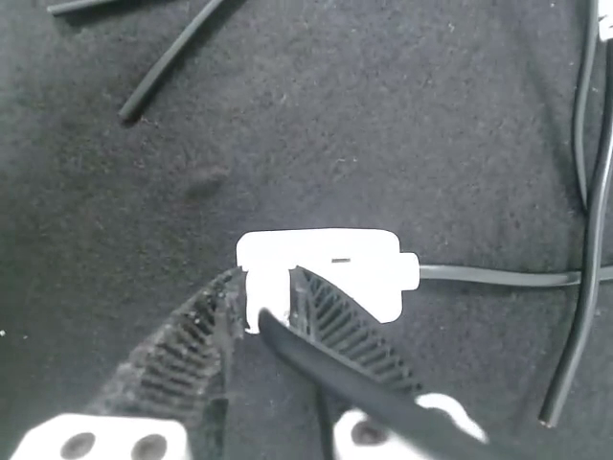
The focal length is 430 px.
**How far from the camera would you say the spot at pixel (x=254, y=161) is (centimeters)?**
13.5

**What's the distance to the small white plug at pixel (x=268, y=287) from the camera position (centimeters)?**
12.4

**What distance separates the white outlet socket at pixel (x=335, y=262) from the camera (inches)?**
5.2

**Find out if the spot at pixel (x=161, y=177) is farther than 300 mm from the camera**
Nope

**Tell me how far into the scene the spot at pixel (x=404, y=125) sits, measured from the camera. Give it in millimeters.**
138

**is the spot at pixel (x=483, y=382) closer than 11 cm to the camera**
Nope

